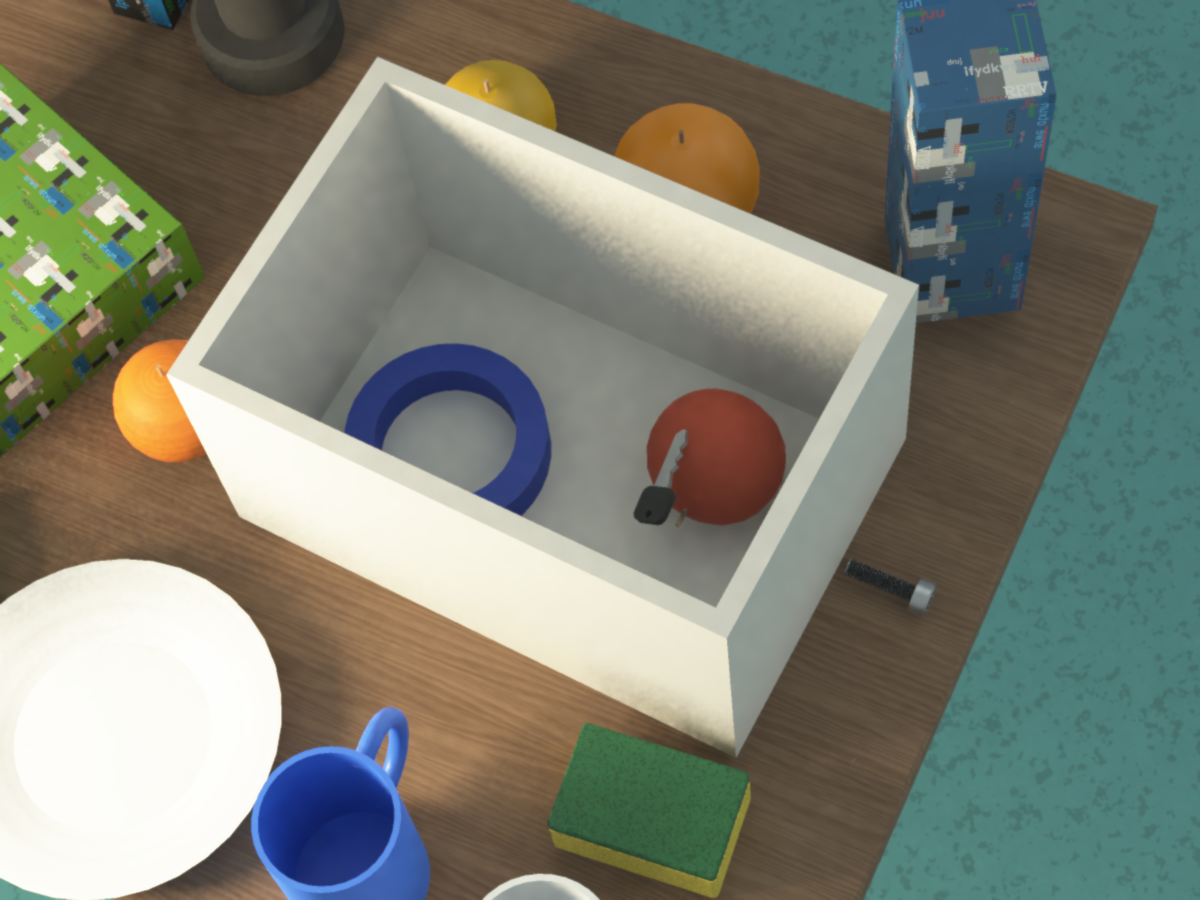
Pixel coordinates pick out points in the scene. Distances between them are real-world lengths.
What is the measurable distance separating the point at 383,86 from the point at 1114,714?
118.3 cm

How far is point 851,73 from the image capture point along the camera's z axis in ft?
8.23

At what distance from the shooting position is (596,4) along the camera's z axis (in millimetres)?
2567

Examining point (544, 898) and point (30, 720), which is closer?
point (544, 898)

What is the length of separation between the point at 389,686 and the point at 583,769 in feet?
0.41

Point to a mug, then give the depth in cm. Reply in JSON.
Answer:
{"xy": [343, 822], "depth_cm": 126.0}

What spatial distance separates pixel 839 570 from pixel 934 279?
6.40 inches

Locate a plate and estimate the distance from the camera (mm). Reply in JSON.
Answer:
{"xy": [127, 727], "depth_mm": 1290}

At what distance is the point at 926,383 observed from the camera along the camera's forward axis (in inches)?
52.94

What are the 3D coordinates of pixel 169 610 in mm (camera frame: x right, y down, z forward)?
(-226, 84, 1307)

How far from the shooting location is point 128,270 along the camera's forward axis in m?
1.34

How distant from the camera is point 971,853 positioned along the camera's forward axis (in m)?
2.16

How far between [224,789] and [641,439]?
28.8 cm

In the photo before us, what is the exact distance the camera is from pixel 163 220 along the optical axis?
135.2cm

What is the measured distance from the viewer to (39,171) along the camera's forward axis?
137.2 cm

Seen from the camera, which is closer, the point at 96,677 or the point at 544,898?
the point at 544,898

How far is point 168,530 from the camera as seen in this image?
1341 millimetres

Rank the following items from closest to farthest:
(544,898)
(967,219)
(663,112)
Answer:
1. (544,898)
2. (967,219)
3. (663,112)

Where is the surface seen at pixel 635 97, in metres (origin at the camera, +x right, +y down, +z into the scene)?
(0.021, -0.204, 1.436)
